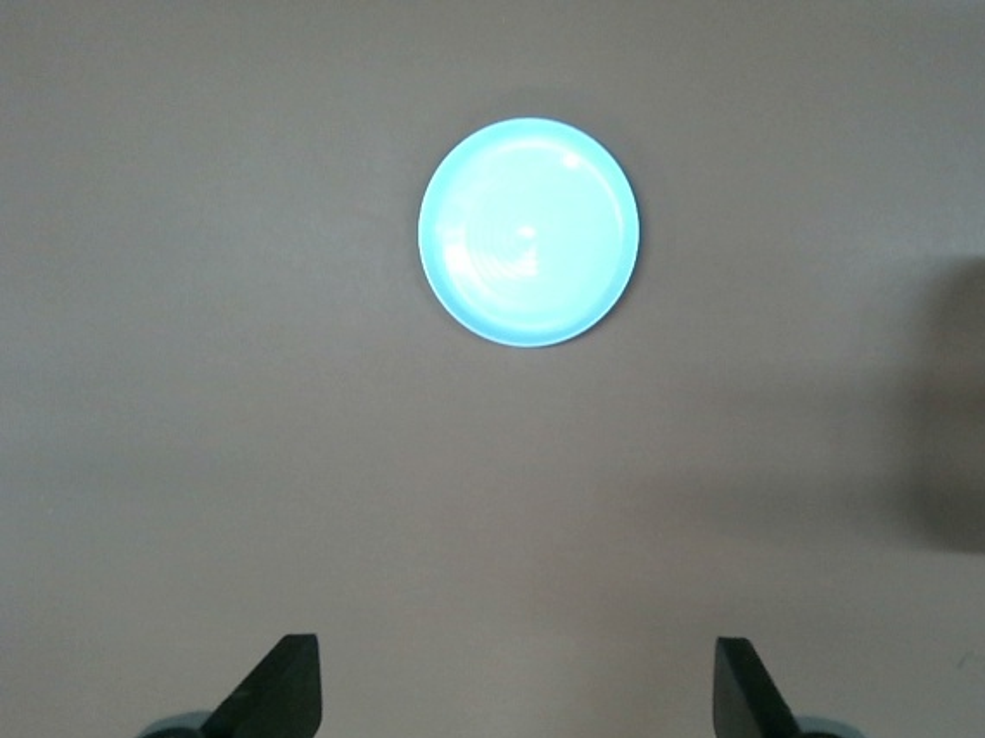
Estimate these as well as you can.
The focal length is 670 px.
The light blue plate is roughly 185 millimeters across.
